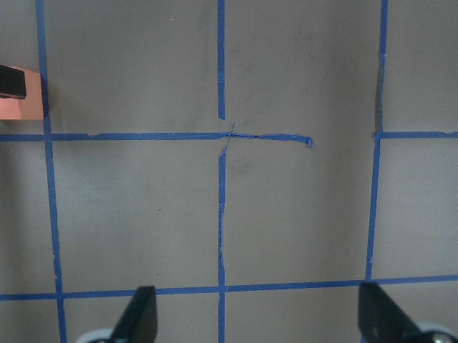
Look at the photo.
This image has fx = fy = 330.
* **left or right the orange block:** left
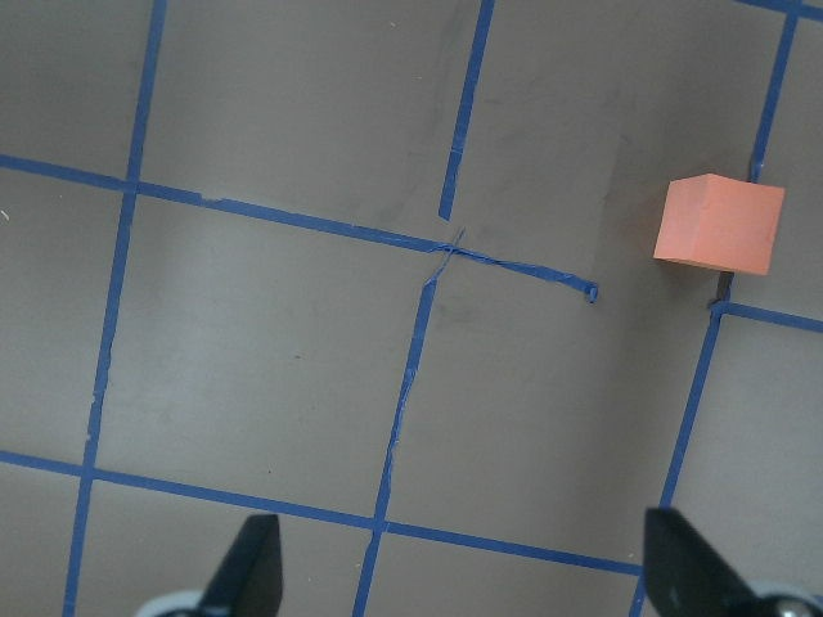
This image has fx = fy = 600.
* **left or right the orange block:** right
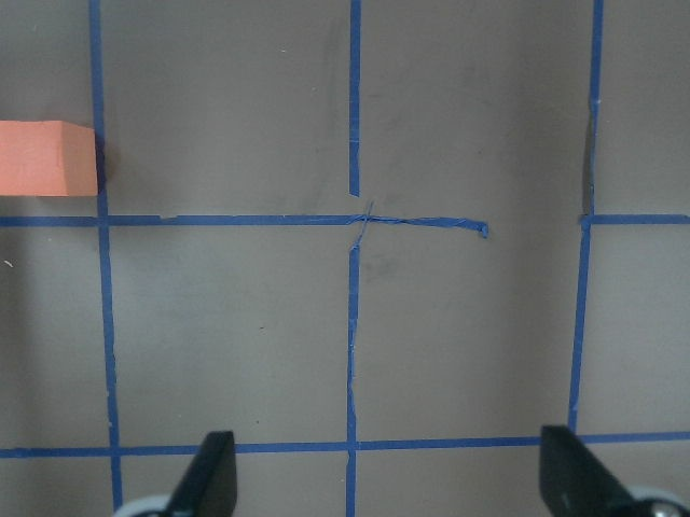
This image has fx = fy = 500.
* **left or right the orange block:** left
